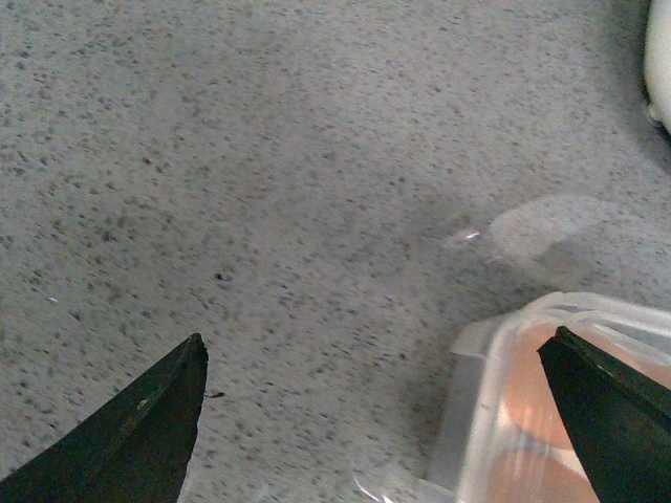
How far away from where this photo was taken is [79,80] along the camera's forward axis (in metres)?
0.162

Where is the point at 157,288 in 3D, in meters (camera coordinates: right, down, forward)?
(-0.064, 0.011, 0.150)

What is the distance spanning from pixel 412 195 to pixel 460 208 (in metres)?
0.026

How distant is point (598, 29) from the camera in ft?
0.823

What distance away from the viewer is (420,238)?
0.618 feet

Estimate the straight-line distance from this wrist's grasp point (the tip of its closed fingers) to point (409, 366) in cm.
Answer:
7.7

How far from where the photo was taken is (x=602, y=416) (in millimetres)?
81

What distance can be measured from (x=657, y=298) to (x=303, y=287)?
7.36 inches

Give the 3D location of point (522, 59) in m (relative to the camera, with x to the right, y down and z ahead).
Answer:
(0.106, -0.112, 0.234)

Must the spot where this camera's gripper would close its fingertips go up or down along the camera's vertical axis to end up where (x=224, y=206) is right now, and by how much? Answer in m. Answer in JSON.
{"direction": "up", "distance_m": 0.041}

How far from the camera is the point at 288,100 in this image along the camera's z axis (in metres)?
0.186

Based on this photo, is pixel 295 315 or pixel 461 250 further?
pixel 461 250

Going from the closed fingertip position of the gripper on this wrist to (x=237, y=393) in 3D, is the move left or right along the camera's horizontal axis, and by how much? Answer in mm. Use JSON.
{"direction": "left", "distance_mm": 44}

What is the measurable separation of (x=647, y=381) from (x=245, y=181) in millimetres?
143

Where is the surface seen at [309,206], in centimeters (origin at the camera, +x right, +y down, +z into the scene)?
(-1.1, -2.1, 17.5)

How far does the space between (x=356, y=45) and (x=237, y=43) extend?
0.059m

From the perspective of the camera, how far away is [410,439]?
0.538ft

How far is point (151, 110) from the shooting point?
16.7cm

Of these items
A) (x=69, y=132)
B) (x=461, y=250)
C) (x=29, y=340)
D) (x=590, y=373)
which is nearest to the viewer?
(x=590, y=373)

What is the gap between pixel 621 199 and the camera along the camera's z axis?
0.227 meters

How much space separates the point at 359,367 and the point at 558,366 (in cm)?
8.5

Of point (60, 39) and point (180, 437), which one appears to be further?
point (60, 39)

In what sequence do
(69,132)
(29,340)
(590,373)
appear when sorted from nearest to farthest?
(590,373) → (29,340) → (69,132)

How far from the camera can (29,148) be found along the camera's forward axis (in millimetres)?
149

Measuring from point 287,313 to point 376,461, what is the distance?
0.215 feet

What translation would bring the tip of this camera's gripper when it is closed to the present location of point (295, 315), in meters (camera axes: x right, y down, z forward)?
(-0.024, 0.001, 0.062)

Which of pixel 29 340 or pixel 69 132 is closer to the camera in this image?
pixel 29 340
